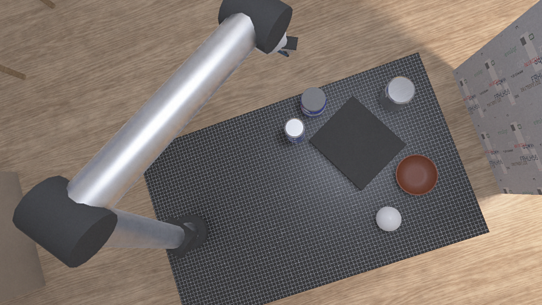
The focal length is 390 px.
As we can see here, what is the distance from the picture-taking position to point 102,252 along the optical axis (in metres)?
1.79

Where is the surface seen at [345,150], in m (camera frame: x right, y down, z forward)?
(0.210, -0.004, 1.095)

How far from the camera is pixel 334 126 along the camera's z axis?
110.5 centimetres

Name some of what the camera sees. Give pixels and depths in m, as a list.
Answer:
- bowl (417, 174): 1.096 m
- jar (313, 102): 1.050 m
- can (294, 130): 1.010 m

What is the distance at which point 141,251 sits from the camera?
5.827 feet

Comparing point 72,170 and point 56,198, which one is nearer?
point 56,198

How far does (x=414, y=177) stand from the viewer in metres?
1.10

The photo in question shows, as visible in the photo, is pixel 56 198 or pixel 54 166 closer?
pixel 56 198

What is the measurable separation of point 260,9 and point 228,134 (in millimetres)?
655

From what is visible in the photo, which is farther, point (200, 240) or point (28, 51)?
point (28, 51)

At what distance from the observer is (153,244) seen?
2.442ft

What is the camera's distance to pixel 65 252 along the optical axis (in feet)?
1.39

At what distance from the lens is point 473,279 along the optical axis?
162.7cm

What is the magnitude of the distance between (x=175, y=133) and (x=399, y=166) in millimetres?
761

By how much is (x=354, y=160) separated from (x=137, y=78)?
3.988 ft

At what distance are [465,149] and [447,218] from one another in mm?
716

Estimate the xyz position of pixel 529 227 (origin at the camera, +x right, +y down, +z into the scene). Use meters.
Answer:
(1.079, 0.312, 1.624)

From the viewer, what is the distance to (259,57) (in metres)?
1.80
